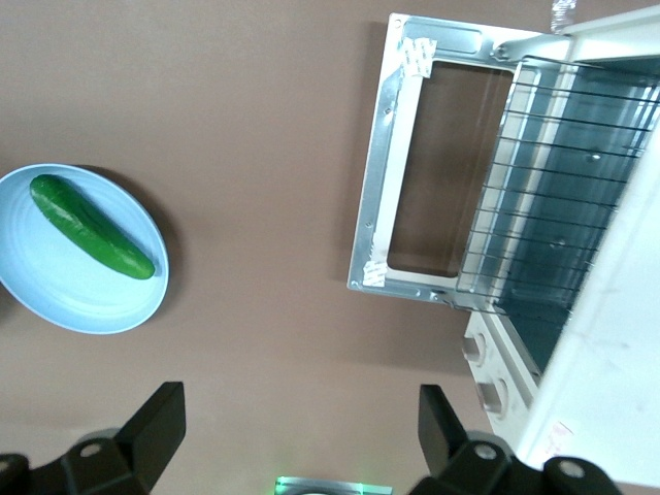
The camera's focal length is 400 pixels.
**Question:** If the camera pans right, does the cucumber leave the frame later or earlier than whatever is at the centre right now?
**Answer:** Earlier

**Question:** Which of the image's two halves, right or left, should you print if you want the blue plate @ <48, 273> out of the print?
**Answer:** Right

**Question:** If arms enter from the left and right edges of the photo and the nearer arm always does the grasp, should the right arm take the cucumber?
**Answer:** No

